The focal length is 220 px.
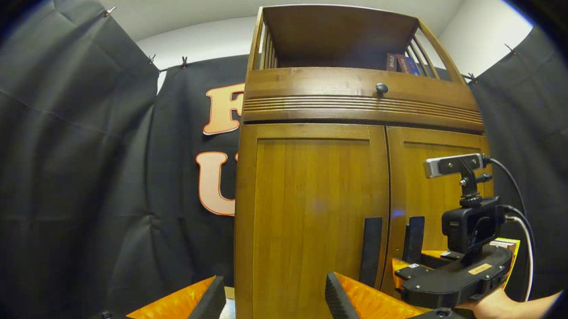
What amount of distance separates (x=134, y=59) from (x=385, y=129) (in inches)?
44.83

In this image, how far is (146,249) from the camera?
716 millimetres

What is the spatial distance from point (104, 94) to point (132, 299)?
1.003 metres

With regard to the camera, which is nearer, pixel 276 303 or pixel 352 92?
pixel 276 303

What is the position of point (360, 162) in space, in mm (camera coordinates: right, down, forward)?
(134, 4, 362)

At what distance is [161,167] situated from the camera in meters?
0.885

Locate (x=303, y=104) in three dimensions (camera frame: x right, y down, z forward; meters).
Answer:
(0.037, -0.120, 0.402)

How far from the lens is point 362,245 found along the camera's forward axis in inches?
13.01

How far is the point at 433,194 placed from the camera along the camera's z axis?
13.13 inches

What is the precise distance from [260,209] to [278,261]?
11.1 cm

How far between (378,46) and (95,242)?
1.401 meters

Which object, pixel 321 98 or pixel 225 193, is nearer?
pixel 321 98

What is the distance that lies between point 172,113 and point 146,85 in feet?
0.801

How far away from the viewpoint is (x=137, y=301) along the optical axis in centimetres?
56.3

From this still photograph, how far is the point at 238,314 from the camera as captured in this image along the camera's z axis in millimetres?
319

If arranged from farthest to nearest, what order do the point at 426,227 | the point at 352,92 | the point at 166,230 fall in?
the point at 166,230, the point at 352,92, the point at 426,227

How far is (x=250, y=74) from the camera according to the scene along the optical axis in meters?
0.449

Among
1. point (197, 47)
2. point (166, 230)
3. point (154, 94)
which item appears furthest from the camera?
point (197, 47)

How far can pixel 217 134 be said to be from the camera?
0.928 m

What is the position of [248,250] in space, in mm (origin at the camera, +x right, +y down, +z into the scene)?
(-61, 181, 341)

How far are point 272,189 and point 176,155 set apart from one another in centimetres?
76.1

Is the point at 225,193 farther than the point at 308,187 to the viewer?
Yes

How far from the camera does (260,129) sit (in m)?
0.391
